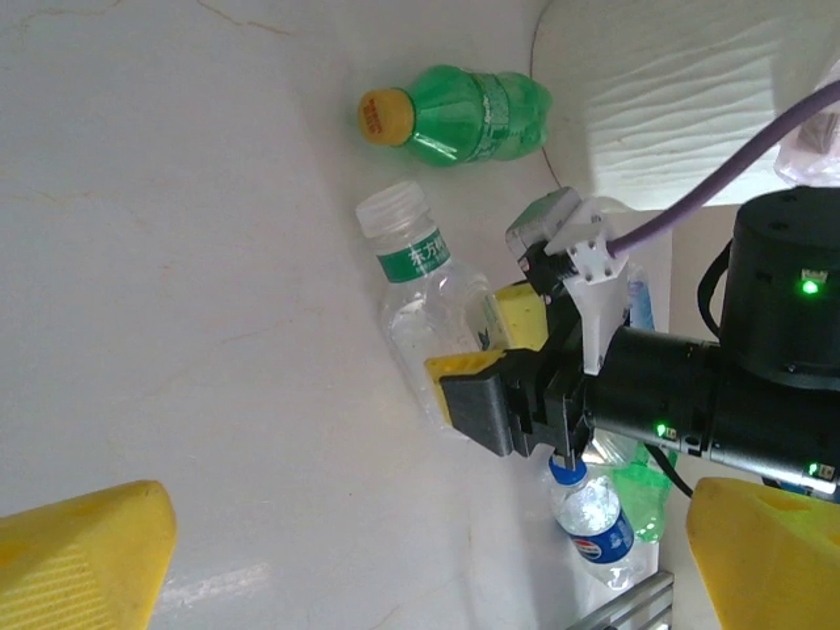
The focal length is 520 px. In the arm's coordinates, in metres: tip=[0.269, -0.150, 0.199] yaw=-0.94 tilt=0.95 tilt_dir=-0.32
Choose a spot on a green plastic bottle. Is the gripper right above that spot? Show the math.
Green plastic bottle: pixel (456, 117)
Where the gripper would land: (105, 414)
Gap right in the image ≈ 0.166 m
Gap up in the image ≈ 0.159 m
Image right, in the arm's axes = (cos(yaw), sin(yaw)) = (cos(-0.94), sin(-0.94)) = (0.590, -0.808)
Image up, in the arm's axes = (-sin(yaw), cos(yaw)) = (0.808, 0.590)
Move = gap right × image right + gap up × image up = 0.166 × (0.590, -0.808) + 0.159 × (0.808, 0.590) = (0.226, -0.040) m
New position = tip + move = (0.269, -0.150) + (0.226, -0.040) = (0.495, -0.190) m
Distance to move = √(0.226² + (-0.040)²) = 0.230 m
Lined up (within 0.02 m)? 0.230 ≥ 0.02, so no
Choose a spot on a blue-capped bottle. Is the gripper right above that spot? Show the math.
Blue-capped bottle: pixel (587, 511)
Where the gripper would land: (105, 414)
Gap right in the image ≈ 0.381 m
Gap up in the image ≈ -0.131 m
Image right, in the arm's axes = (cos(yaw), sin(yaw)) = (cos(-0.94), sin(-0.94)) = (0.590, -0.808)
Image up, in the arm's axes = (-sin(yaw), cos(yaw)) = (0.808, 0.590)
Move = gap right × image right + gap up × image up = 0.381 × (0.590, -0.808) + (-0.131) × (0.808, 0.590) = (0.119, -0.385) m
New position = tip + move = (0.269, -0.150) + (0.119, -0.385) = (0.388, -0.535) m
Distance to move = √(0.119² + (-0.385)²) = 0.403 m
Lined up (within 0.02 m)? 0.403 ≥ 0.02, so no
